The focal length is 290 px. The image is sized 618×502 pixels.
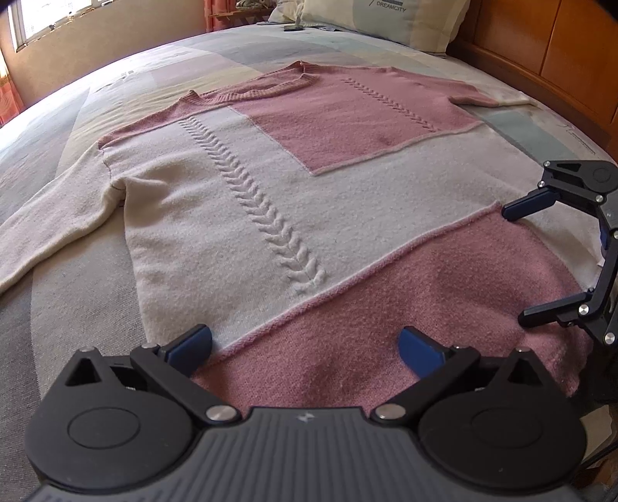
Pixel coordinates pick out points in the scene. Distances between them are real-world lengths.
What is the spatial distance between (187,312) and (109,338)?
0.06 meters

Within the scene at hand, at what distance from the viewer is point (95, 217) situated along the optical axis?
0.637ft

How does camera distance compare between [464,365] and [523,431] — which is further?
[464,365]

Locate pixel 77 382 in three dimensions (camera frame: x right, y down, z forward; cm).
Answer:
(-7.1, 3.7, 6.3)

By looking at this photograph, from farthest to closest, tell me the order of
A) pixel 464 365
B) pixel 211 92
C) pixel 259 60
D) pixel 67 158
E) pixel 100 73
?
pixel 100 73 > pixel 259 60 > pixel 211 92 > pixel 67 158 > pixel 464 365

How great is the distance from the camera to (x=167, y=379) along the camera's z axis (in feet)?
0.23

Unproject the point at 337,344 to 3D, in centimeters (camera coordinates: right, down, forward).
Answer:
(1.6, 4.3, 14.4)

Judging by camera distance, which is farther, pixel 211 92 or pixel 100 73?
pixel 100 73

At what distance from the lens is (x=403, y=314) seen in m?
0.15

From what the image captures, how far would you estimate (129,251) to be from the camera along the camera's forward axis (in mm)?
180

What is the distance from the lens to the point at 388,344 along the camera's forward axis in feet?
0.47

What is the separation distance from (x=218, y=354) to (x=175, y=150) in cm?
22.2

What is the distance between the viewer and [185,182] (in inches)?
8.97

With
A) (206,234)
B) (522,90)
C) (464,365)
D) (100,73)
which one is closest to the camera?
(464,365)

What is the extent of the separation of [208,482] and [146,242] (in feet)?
0.58

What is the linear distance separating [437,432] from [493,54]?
1.03m

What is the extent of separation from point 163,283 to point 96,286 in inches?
2.32

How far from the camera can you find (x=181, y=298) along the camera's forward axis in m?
0.16

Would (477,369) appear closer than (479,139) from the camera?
Yes

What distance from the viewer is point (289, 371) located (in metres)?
0.13

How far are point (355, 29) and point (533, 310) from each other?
1.07 metres

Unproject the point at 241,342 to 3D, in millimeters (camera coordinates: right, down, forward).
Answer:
(-34, 42, 143)

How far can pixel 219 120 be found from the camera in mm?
299
